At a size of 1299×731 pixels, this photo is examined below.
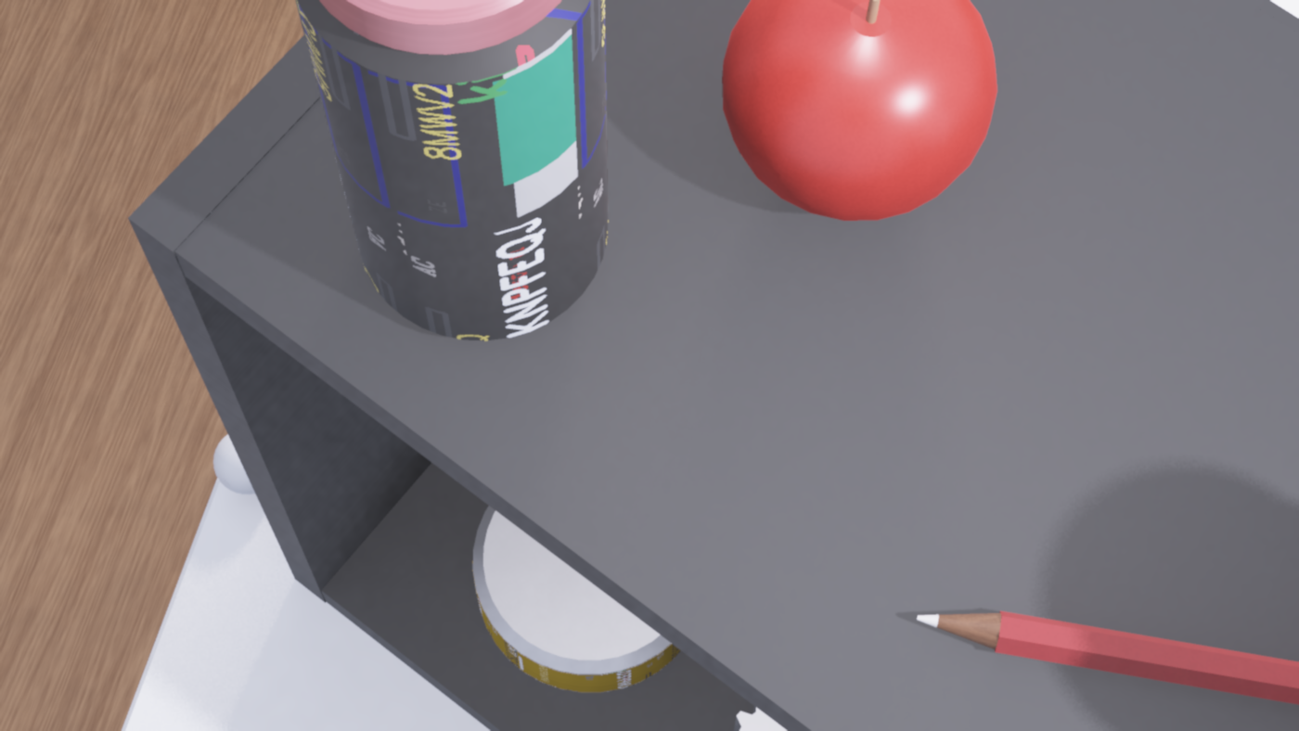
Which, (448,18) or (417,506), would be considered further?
(417,506)

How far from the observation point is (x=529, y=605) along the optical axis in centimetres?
81.2

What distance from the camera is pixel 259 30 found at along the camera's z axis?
193.0 cm

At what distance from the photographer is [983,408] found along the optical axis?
559 mm

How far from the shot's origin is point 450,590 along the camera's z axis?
85.0 cm

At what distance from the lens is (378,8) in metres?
0.42

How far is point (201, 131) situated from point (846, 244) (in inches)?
54.84

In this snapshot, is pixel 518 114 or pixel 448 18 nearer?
pixel 448 18

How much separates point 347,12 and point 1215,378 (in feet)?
0.81

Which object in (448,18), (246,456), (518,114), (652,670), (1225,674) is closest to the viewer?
(448,18)

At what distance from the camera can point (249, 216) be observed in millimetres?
577

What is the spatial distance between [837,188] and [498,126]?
11.0 centimetres

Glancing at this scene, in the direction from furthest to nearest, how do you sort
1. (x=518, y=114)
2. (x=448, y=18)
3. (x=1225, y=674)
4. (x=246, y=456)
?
1. (x=246, y=456)
2. (x=1225, y=674)
3. (x=518, y=114)
4. (x=448, y=18)

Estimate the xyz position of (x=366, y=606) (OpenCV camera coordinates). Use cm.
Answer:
(-10.5, 8.9, 84.7)

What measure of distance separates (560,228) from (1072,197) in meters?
0.14

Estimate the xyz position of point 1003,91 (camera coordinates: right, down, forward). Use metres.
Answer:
(0.092, -0.071, 0.593)

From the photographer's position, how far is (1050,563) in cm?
54.4

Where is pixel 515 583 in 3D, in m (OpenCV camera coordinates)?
(-0.048, 0.078, 0.815)

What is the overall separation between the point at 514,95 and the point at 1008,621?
0.18m

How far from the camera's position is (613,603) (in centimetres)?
81.2

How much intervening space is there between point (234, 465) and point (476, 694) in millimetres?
127

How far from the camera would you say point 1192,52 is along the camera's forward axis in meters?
0.60
